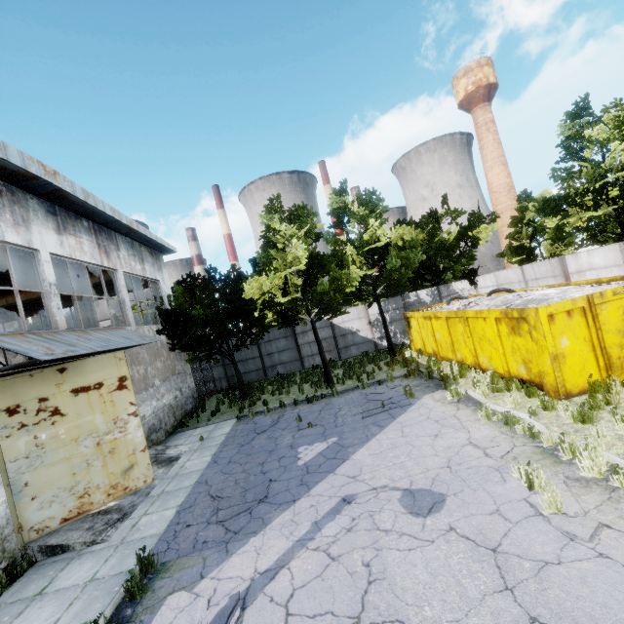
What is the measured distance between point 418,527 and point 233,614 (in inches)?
123

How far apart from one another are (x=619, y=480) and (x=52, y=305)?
563 inches

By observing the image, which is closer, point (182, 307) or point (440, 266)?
point (182, 307)

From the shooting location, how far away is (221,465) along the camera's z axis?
32.5 feet

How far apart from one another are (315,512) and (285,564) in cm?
128

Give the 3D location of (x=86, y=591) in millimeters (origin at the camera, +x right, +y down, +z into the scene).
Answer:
(-4174, 5166, 5770)

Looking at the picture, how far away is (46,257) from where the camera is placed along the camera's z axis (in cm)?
1002

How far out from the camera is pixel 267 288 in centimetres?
1555

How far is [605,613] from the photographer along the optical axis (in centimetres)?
340

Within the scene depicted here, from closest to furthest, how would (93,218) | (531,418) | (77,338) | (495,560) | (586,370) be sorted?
1. (495,560)
2. (531,418)
3. (586,370)
4. (77,338)
5. (93,218)

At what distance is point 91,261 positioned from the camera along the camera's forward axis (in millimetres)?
12227

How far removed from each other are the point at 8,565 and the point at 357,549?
741cm

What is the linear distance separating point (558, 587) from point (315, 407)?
1028cm

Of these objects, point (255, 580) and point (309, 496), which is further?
point (309, 496)

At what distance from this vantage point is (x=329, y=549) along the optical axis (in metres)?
5.31

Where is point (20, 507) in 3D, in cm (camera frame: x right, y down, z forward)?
(-677, 455, 726)

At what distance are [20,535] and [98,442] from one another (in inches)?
89.5

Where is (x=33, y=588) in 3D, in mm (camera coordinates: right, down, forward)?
(-5555, 5516, 6227)

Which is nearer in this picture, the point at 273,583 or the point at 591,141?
the point at 273,583

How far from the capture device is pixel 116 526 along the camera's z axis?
25.5 feet

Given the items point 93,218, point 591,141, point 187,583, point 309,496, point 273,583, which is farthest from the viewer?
point 591,141

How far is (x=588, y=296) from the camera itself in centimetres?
852

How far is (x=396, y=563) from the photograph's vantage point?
4711 millimetres
